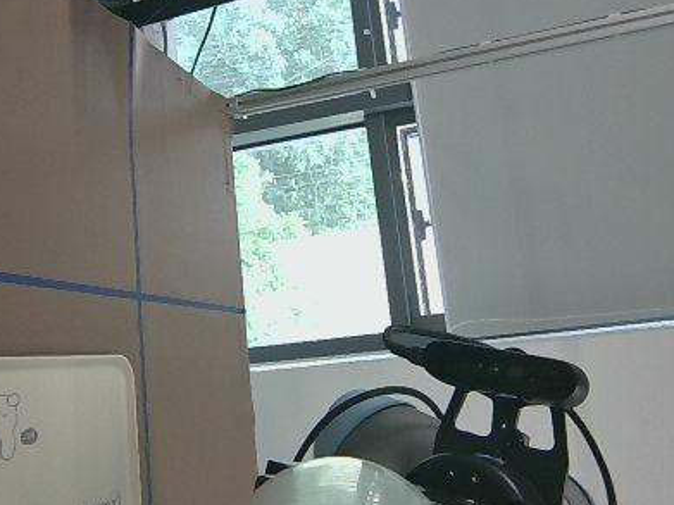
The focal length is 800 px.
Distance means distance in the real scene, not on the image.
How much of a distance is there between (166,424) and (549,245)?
5.144ft

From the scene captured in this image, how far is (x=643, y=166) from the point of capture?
91.61 inches

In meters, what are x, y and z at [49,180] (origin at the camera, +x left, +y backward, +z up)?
(0.328, -0.888, 0.082)

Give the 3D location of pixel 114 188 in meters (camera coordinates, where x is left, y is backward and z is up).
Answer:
(0.292, -1.031, 0.084)

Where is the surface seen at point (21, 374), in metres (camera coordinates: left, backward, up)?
(0.319, -0.797, -0.124)

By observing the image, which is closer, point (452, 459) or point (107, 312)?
point (452, 459)

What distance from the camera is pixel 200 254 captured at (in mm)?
1280

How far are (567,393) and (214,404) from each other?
90.7 centimetres

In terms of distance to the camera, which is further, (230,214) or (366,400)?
(230,214)

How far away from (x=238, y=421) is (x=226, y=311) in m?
0.184

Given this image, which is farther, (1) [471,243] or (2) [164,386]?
(1) [471,243]

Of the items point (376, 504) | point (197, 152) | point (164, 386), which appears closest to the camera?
point (376, 504)

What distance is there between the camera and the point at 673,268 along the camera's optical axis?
228.8cm

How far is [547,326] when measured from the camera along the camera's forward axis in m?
2.364

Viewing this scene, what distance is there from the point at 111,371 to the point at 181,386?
20.2 cm

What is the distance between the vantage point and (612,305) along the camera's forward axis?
2326 mm

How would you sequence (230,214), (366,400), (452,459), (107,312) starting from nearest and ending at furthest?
(452,459)
(366,400)
(107,312)
(230,214)

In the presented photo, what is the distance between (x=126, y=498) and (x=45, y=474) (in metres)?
0.169

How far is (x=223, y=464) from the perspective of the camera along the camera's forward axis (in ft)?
4.138

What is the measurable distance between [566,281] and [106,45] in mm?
1669

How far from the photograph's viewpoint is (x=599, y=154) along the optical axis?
2.364m

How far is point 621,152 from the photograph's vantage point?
2346 millimetres

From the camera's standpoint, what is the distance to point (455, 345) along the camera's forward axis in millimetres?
454
